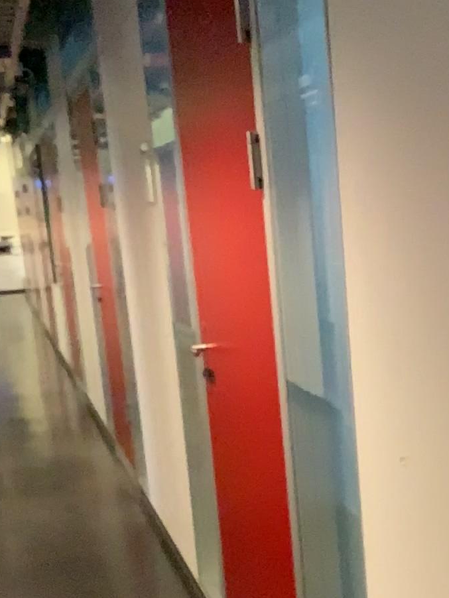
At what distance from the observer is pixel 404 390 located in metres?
1.66

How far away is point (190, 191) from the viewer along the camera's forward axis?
3.39 m

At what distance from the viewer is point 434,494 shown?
5.14ft

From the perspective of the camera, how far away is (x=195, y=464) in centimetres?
393

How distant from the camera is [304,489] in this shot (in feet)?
7.97

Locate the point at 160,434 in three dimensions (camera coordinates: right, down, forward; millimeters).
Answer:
(-262, 557, 4371)

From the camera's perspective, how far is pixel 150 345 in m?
4.28

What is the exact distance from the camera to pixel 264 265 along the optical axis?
2.58m

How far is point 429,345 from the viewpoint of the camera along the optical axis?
5.04ft

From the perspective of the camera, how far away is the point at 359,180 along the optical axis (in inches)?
69.6
